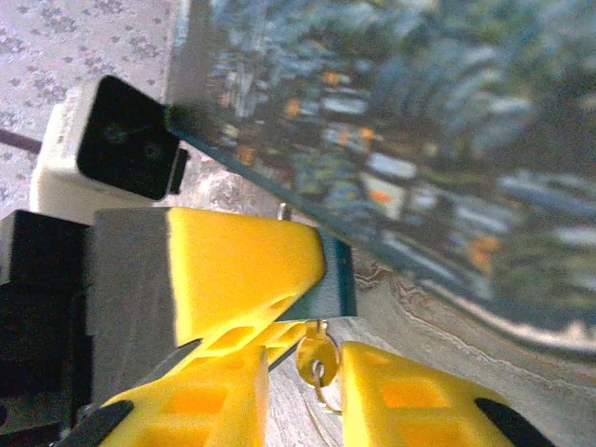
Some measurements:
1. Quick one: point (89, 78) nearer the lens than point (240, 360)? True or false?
false
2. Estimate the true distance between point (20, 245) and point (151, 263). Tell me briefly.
The Euclidean distance from point (20, 245) to point (151, 263) measures 4.8 cm.
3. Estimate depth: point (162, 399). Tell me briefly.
Point (162, 399) appears at a camera distance of 6.6 cm.
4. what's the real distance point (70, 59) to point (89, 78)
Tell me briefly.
The straight-line distance between point (70, 59) and point (89, 78) is 3.9 cm.
